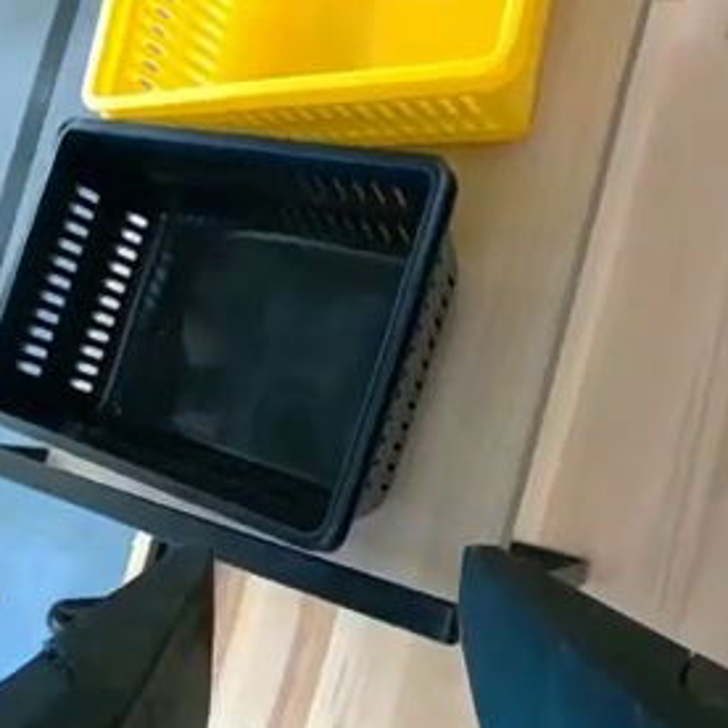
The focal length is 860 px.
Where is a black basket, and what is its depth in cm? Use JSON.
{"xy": [212, 341], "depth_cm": 33.8}
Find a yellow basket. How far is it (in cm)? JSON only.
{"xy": [341, 48], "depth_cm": 32.3}
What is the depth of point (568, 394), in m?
0.411
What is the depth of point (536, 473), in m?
0.412
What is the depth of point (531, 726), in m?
0.084
